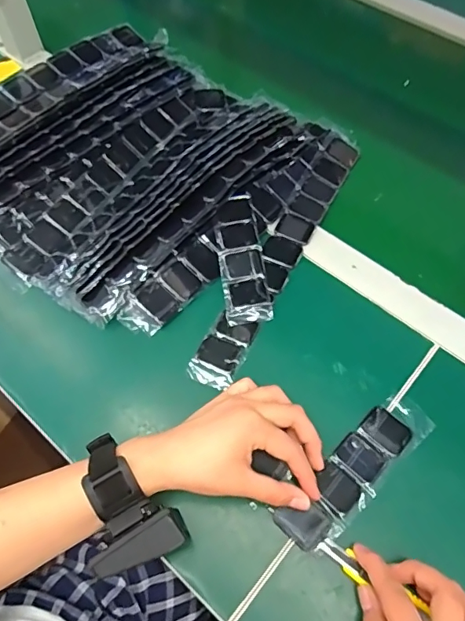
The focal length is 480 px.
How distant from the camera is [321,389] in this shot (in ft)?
1.451

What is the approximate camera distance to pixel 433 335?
18.38 inches

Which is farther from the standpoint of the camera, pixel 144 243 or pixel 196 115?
pixel 196 115

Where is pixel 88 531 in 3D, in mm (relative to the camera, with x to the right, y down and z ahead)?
(-107, 165, 361)

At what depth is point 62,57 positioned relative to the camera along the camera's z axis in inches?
24.59

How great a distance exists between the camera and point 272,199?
0.538m

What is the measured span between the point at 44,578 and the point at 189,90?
585 mm

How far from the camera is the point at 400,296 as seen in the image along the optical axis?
48.9 centimetres

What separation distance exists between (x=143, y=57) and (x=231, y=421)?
0.483 m

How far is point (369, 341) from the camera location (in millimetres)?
467

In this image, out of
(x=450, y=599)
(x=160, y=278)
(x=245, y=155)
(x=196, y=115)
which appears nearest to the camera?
(x=450, y=599)

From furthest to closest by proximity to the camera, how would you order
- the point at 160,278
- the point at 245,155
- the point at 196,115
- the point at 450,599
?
the point at 196,115 → the point at 245,155 → the point at 160,278 → the point at 450,599

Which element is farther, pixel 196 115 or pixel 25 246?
pixel 196 115

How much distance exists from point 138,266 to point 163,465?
8.04 inches

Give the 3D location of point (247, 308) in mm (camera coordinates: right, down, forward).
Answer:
(15, -2, 475)

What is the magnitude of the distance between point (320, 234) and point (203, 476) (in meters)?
0.285

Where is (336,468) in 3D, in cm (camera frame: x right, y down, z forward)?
(8.7, 13.2, 40.5)

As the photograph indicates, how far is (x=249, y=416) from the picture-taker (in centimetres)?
37.3

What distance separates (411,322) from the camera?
0.476 metres

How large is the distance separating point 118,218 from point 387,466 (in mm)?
351

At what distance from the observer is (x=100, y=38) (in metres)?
0.636

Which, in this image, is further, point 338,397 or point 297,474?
point 338,397

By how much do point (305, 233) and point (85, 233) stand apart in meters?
0.234
